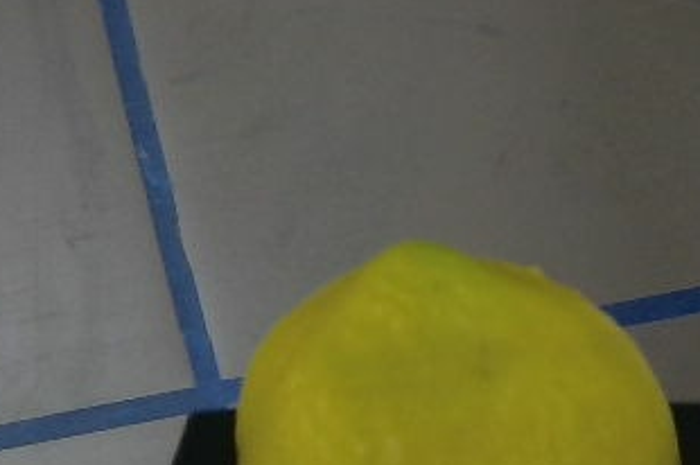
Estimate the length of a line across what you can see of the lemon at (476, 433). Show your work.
Actual size ≈ 5.6 cm
Edge pixels: (238, 433), (674, 433)
Apparent size = 674 − 238 = 436 px
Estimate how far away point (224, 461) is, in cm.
13.9
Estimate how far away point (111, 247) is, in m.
0.391
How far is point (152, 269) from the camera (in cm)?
39.2
